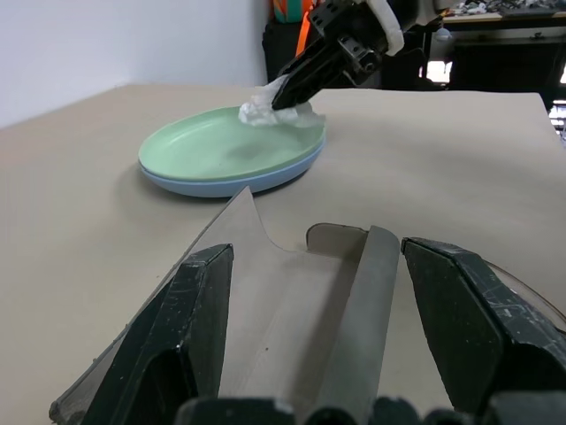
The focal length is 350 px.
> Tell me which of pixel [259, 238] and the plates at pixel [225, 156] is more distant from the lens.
plates at pixel [225, 156]
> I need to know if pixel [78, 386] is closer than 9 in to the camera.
Yes
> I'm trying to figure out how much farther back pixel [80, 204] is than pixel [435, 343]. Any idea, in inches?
9
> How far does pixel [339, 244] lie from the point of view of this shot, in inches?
9
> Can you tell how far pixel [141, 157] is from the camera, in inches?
13
